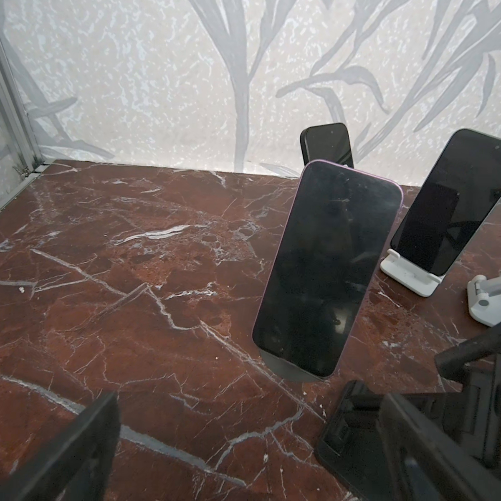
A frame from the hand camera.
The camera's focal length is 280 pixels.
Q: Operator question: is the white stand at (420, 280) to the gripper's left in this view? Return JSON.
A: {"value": false}
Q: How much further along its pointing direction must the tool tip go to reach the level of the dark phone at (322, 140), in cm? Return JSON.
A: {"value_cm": 24.2}
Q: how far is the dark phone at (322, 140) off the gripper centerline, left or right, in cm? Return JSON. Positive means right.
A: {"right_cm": 7.5}
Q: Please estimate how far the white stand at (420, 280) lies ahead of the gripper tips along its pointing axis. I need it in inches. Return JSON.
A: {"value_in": 9.3}
